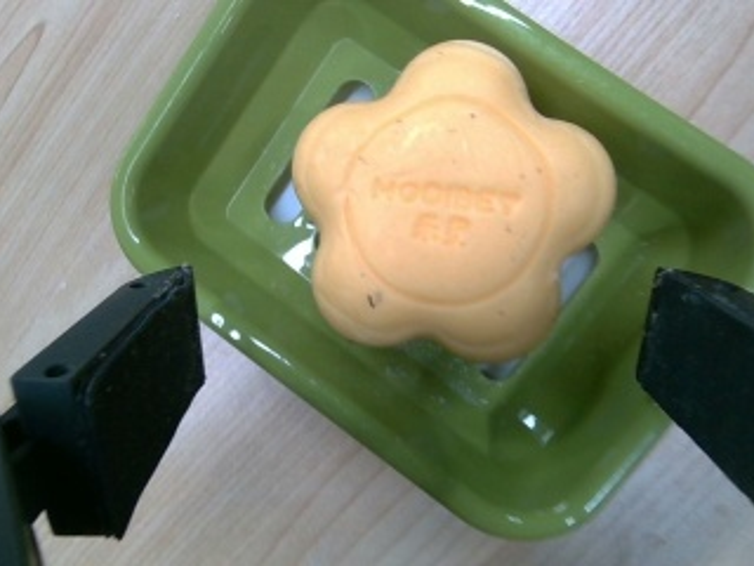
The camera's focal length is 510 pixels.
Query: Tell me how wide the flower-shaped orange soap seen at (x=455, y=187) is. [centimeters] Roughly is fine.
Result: 6 centimeters
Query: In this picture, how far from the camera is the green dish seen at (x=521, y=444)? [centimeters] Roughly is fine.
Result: The camera is 12 centimeters from the green dish seen at (x=521, y=444).
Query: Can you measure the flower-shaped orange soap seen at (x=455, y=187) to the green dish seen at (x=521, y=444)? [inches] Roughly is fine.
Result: Close to 3 inches.
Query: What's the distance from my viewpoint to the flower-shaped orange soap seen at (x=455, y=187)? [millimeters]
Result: Depth: 94 millimeters.
